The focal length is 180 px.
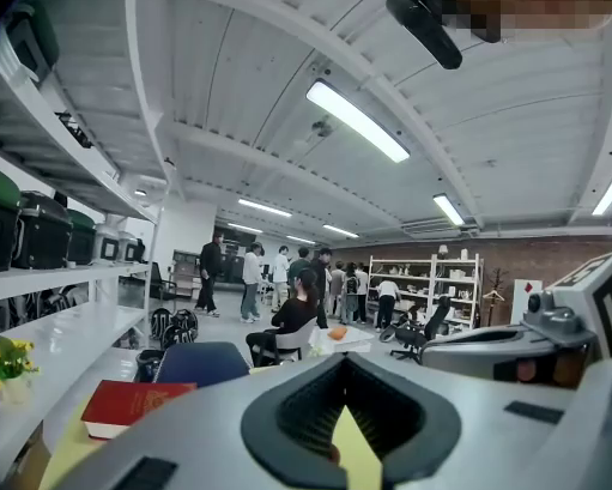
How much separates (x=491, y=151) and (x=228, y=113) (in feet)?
10.681

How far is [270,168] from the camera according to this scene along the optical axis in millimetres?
2855

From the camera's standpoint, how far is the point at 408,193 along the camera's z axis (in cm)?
299.5

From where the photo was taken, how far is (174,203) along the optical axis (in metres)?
4.624

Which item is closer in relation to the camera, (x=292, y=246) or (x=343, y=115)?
(x=343, y=115)

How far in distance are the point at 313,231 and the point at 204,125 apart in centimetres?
396.8

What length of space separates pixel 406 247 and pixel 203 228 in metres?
5.753

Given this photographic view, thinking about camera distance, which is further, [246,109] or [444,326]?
[444,326]

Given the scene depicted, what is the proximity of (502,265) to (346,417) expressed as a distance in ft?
14.975

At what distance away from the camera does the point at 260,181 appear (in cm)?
373.6

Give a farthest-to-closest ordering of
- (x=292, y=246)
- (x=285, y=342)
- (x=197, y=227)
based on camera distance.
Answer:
(x=292, y=246), (x=197, y=227), (x=285, y=342)

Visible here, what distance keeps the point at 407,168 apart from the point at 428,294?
2917mm

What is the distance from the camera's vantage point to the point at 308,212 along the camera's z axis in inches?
199.20

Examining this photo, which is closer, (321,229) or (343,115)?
(343,115)

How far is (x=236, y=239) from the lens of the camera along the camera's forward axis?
5671 millimetres

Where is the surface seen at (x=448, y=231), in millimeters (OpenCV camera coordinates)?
(3343, -393, 3500)

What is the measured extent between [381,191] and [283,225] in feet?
10.705

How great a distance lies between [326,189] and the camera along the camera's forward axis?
3274mm

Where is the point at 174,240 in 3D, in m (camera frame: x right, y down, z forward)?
(-3.643, -0.196, 4.617)

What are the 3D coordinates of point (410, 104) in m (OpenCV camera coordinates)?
(0.934, -1.398, 1.355)

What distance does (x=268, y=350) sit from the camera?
4.735ft

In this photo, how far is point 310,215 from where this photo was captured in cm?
519.1

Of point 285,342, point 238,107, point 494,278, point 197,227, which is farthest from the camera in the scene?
point 197,227
